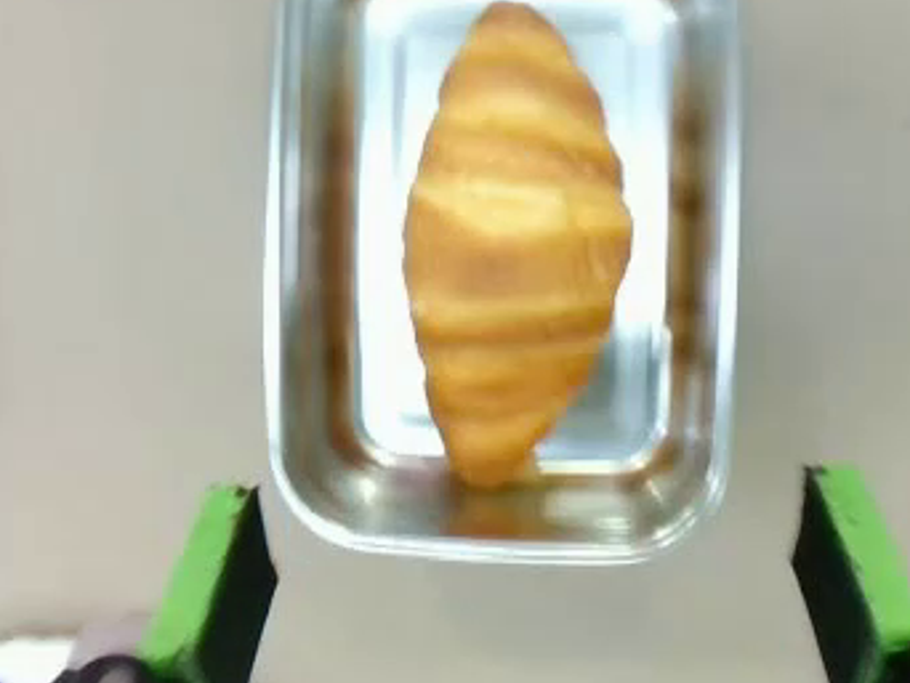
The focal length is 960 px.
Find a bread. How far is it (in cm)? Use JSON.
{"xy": [520, 216], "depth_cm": 26.3}
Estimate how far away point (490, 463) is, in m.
0.285
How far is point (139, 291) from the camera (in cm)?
32.1
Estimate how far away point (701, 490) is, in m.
0.257
